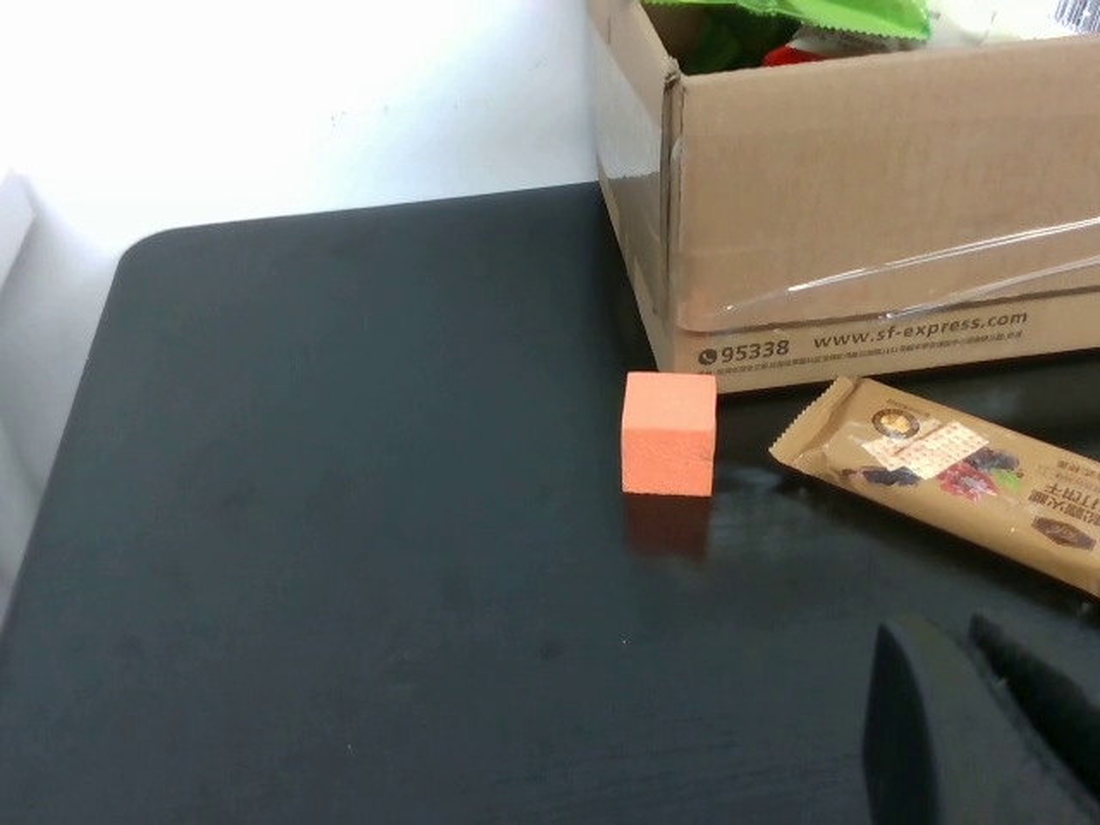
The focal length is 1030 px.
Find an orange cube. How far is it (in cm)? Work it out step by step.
Position in the image: (669, 432)
Edges: (665, 496), (671, 374)
Size in pixels = sqrt((671 - 665)^2 + (496 - 374)^2) = 122 px
True size ≈ 4.8 cm
Distance from the camera = focal length * true size / size in pixels = 1030 * 4.8 / 122 = 40.5 cm
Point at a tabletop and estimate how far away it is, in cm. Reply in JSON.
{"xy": [344, 516], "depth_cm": 41.2}
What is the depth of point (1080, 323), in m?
0.448
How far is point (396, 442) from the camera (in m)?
0.443
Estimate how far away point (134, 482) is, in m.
0.433
